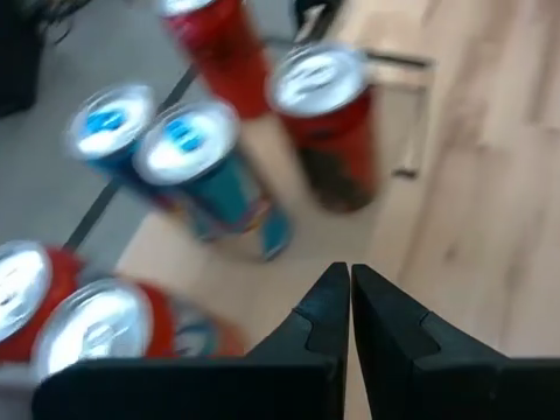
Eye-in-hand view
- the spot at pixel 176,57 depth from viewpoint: 200.1 cm
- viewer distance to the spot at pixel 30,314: 19.4 cm
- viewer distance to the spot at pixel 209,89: 33.5 cm
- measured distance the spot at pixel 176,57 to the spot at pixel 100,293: 203.7 cm
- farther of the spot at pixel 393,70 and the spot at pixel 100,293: The spot at pixel 393,70
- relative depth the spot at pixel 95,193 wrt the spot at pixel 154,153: 152.4 cm
